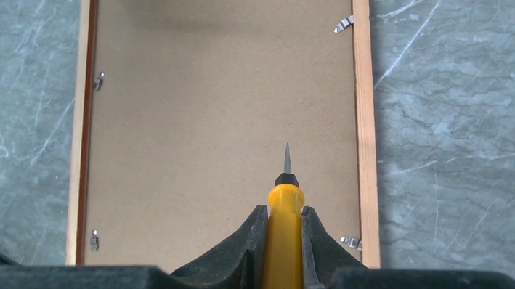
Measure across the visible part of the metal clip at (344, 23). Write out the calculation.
Real span ≈ 2.2 cm
Edges: (334, 31), (353, 17)
Span in pixels = √((353 − 334)² + (31 − 17)²) = 24 px
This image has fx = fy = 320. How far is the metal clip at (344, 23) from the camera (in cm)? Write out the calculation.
Distance from the camera = focal length × real span ÷ span in pixels = 320 × 2.2 ÷ 24 = 29.3 cm
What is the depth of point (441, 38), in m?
0.278
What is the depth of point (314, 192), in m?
0.288
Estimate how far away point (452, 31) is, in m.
0.276
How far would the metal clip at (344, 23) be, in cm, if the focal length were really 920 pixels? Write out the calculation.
Distance from the camera = focal length × real span ÷ span in pixels = 920 × 2.2 ÷ 24 = 84.3 cm
